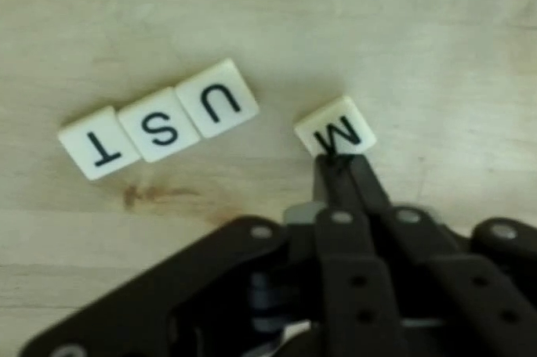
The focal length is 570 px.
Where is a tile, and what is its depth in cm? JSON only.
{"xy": [217, 99], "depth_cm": 16.5}
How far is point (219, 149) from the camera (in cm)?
17.6
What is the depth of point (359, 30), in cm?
15.9
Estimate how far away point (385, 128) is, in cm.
17.5
